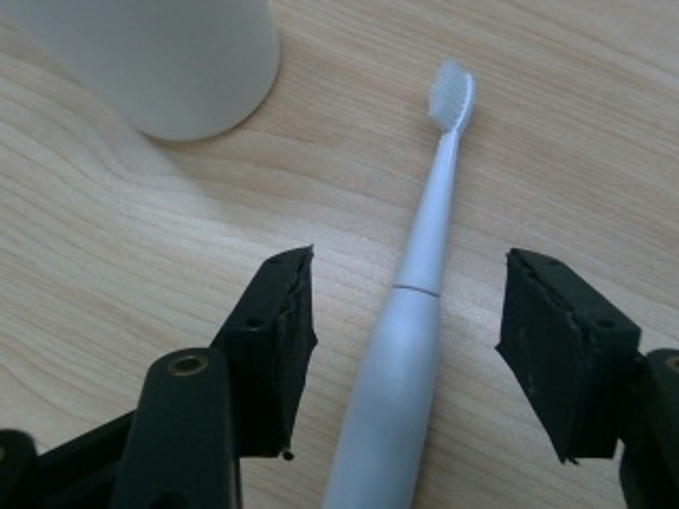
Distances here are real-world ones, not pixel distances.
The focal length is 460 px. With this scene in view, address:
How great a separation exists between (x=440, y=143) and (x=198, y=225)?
9.3 centimetres

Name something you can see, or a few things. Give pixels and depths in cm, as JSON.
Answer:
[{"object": "toothbrush", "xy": [406, 319], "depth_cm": 13.4}, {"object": "mug", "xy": [155, 54], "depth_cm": 13.6}]

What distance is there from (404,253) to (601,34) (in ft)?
0.389

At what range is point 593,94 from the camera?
16.5 centimetres

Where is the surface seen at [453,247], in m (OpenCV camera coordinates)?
(0.040, -0.003, 0.159)

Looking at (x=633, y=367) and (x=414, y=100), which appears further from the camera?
(x=414, y=100)

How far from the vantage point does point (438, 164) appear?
6.25 inches

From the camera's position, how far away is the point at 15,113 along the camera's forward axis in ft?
0.653

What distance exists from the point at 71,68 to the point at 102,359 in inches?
3.80

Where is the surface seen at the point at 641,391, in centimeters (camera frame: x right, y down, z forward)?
(4.4, 2.0, 6.3)

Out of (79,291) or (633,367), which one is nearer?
(633,367)

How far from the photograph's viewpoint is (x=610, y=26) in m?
0.171

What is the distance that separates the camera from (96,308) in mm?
172

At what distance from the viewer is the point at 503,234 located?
15.7 cm

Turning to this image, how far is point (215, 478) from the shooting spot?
0.164 ft

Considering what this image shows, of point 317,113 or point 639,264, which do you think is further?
point 317,113

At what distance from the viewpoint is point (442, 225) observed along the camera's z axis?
0.488ft

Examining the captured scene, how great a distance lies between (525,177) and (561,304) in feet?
0.316
